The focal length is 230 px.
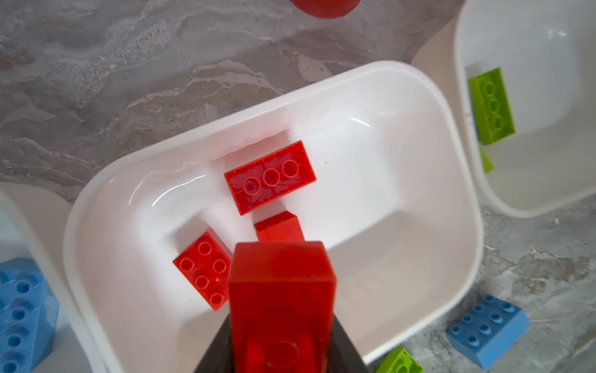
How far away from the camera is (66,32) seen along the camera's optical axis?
15.3 cm

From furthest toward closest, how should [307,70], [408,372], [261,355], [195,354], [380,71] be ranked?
[408,372]
[307,70]
[195,354]
[380,71]
[261,355]

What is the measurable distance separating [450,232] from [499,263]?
14.1cm

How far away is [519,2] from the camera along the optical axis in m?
0.204

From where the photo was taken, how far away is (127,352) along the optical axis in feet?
0.409

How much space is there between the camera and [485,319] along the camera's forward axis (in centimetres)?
24.0

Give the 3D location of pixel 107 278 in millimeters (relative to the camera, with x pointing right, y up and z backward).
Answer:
(-115, -52, -129)

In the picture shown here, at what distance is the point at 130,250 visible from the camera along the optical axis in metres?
0.151

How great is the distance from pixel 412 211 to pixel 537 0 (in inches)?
7.51

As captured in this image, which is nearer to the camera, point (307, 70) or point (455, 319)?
point (307, 70)

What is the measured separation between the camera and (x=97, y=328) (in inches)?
4.22

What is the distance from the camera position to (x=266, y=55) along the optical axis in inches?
7.62

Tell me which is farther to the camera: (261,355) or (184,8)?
(184,8)

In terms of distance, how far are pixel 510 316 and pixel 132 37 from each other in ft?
1.303

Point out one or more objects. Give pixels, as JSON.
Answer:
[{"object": "red brick", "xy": [281, 283]}]

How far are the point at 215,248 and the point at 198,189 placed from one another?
45 millimetres

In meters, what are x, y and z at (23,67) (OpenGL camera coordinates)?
(-0.190, 0.078, -0.146)

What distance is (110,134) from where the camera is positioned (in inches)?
6.35
